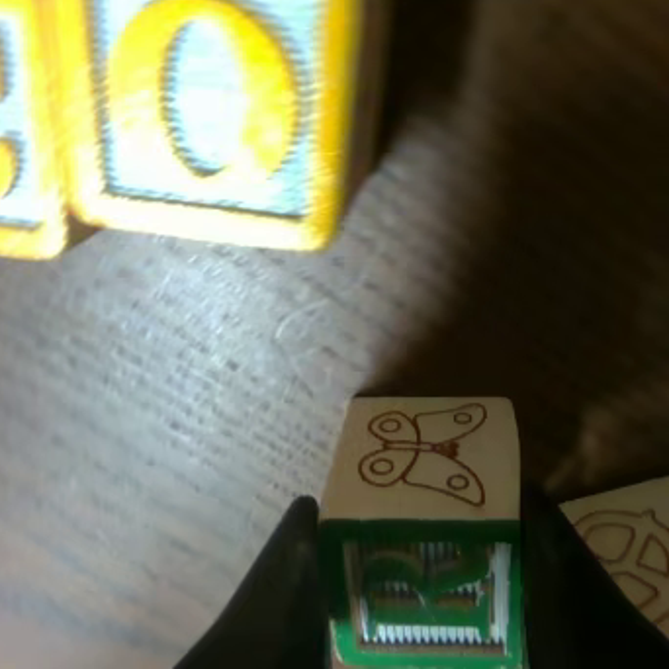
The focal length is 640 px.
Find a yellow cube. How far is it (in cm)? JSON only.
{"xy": [208, 49], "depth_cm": 6.1}
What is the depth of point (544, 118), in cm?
9.0
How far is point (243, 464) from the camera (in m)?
0.120
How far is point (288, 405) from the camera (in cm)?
11.4
